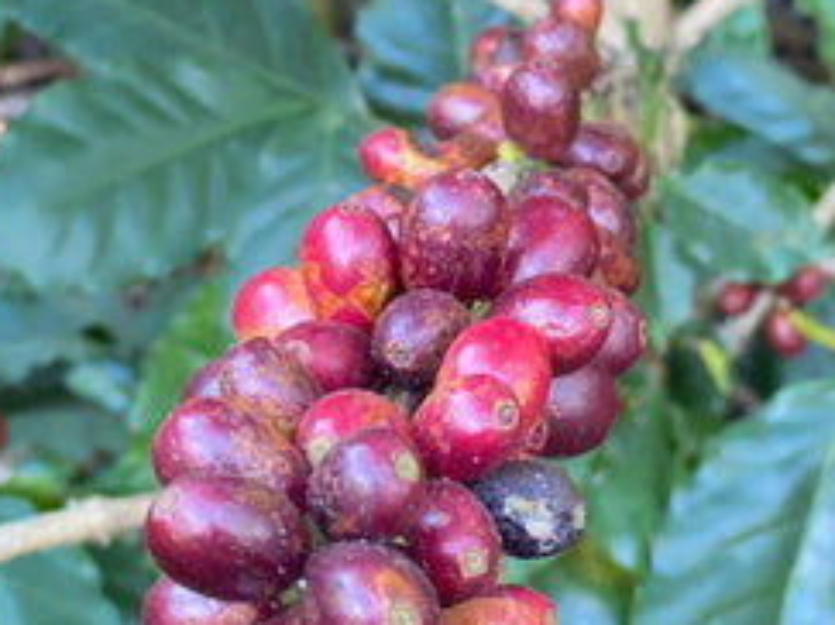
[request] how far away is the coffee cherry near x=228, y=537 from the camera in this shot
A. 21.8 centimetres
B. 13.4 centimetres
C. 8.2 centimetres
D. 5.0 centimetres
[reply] A
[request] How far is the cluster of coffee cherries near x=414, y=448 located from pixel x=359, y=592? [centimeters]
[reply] 2.1 centimetres
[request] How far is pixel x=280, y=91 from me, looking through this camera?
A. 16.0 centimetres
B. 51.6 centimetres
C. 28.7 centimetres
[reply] B
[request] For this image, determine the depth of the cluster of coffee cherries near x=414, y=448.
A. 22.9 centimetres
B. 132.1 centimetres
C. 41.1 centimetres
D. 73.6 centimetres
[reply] A
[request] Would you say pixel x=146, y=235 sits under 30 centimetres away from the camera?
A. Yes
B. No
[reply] B
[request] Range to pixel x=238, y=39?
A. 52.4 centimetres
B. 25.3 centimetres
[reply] A
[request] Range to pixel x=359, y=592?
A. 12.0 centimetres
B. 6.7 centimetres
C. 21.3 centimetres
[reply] C
